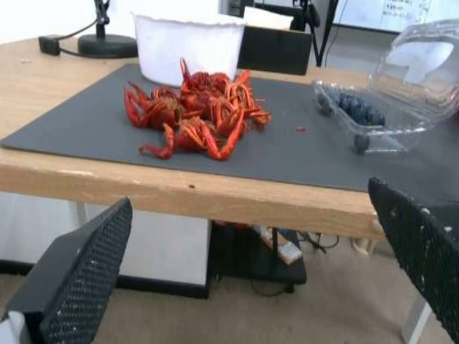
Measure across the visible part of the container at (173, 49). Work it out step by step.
Real size ≈ 18.5 cm
Edges: (138, 49), (239, 49)
Size in the image = 239 - 138 = 101 px
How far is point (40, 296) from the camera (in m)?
0.070
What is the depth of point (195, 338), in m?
1.054
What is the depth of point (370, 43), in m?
2.697
